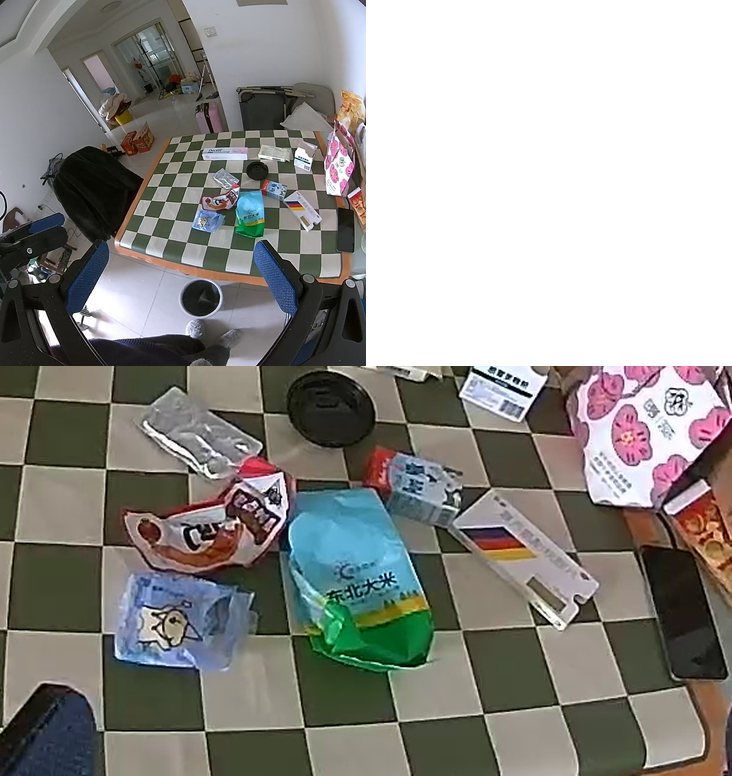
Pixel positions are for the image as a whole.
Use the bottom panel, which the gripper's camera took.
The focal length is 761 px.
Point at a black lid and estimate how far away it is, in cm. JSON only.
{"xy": [330, 408], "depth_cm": 75.9}
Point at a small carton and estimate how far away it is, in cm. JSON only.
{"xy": [417, 482], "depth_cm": 70.3}
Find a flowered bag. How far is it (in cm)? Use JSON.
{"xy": [647, 389], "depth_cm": 74.6}
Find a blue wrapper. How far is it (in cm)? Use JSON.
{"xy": [176, 624], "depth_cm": 53.0}
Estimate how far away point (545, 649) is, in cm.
66.8
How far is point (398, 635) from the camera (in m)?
0.58
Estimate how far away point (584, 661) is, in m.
0.67
